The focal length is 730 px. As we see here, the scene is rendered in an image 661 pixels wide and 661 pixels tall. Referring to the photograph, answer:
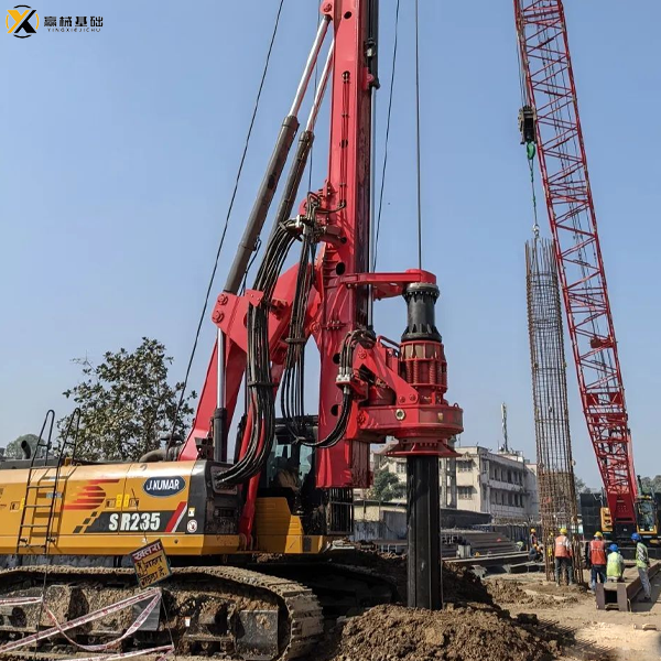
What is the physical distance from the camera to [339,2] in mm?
12195

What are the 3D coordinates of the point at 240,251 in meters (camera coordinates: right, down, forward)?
(-1.48, -1.30, 12.08)

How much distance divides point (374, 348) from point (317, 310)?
54.7 inches

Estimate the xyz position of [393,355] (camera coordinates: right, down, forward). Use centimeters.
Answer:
(84, 33, 977)

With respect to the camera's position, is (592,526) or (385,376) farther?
(592,526)

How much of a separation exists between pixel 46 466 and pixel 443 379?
613 centimetres

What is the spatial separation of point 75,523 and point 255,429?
9.44 feet

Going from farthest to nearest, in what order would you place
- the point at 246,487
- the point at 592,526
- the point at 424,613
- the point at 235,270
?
1. the point at 592,526
2. the point at 235,270
3. the point at 246,487
4. the point at 424,613

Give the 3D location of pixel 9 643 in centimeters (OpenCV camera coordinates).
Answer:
(-436, 426, 995)

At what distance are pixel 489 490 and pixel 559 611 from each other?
64348 mm

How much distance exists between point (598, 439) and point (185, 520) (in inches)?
1274

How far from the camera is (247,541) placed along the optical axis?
32.3ft

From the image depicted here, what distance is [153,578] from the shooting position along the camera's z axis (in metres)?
8.72

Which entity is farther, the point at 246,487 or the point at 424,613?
the point at 246,487

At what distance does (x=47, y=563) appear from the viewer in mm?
10281

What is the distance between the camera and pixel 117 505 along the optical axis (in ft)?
32.4

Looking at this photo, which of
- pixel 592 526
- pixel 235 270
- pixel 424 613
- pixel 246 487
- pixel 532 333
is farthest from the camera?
pixel 592 526

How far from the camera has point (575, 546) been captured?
2066cm

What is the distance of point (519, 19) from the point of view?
34.5 meters

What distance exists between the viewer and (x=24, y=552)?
10.4 metres

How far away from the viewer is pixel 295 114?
40.4 ft

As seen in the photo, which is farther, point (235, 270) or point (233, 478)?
point (235, 270)

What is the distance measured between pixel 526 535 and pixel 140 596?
58486 mm
